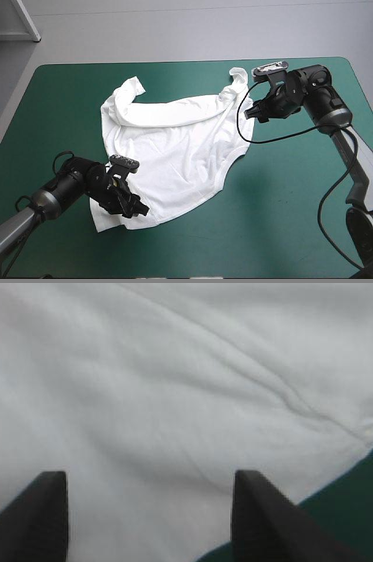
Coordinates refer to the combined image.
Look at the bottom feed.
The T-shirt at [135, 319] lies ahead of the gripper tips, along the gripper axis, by 1.8 inches.
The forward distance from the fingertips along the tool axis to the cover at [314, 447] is 1.6 inches.
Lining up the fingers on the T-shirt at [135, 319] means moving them 0.2 inches left and 1.5 inches up.
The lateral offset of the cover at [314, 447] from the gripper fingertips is 2.2 inches right.
